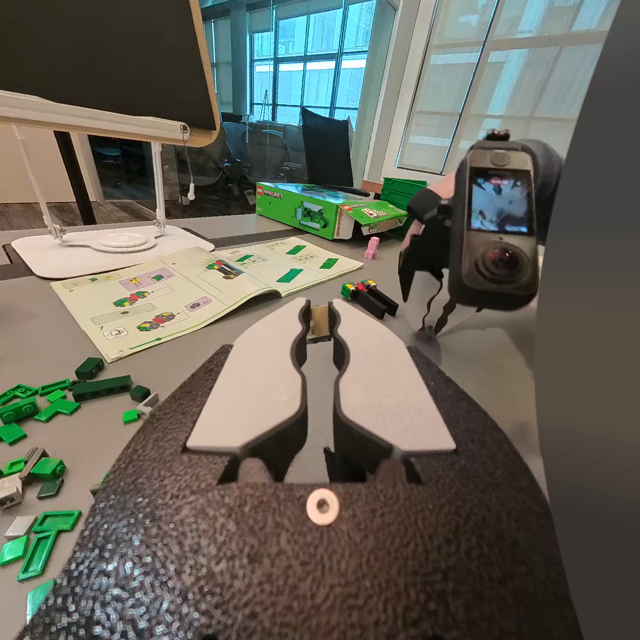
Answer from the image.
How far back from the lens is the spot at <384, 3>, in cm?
roughly 326.1 cm
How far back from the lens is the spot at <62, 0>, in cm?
roughly 28.1 cm
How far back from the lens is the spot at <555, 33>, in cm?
roughly 280.3 cm
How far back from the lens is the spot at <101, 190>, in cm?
roughly 297.0 cm
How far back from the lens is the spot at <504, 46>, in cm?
roughly 306.2 cm
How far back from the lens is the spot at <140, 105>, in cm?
roughly 34.5 cm
